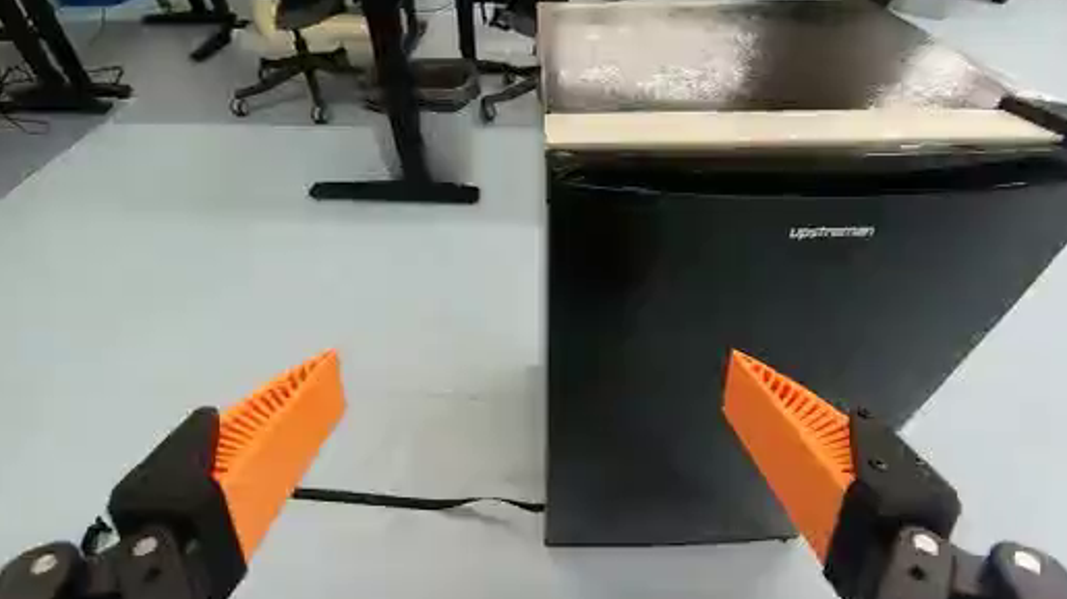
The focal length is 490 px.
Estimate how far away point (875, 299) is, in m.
0.46
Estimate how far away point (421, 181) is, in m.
1.57
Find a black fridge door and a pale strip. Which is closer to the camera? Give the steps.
Black fridge door: at (705, 378), depth ≈ 53.5 cm
Pale strip: at (800, 127), depth ≈ 40.3 cm
Depths: 40.3 < 53.5
Closer to the camera: pale strip
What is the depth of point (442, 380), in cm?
113.1
